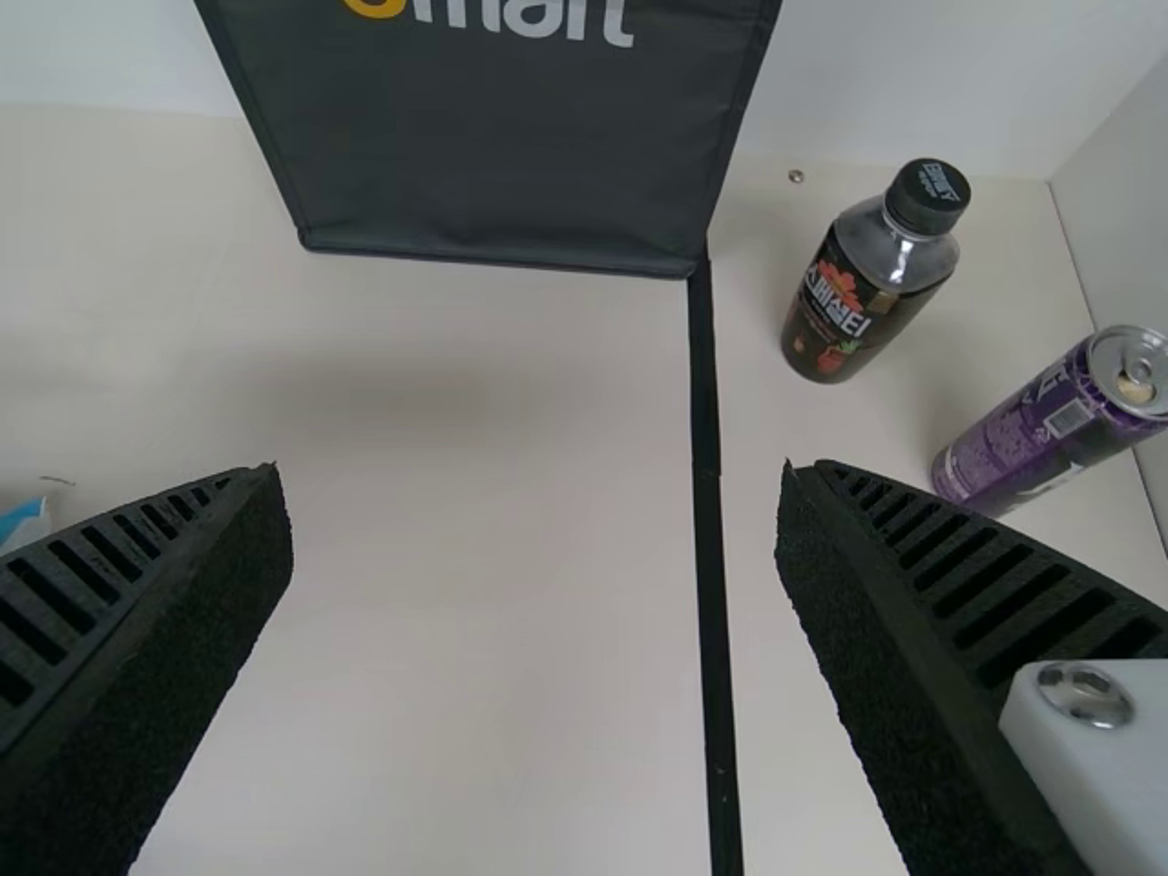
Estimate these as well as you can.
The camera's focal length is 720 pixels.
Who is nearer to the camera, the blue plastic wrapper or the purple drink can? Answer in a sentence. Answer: That's the purple drink can.
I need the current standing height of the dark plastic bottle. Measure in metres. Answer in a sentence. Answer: It stands 0.165 m high.
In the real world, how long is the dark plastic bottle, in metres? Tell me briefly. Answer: 0.162 m, roughly.
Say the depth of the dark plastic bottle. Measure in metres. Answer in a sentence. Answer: Its depth is about 0.404 m.
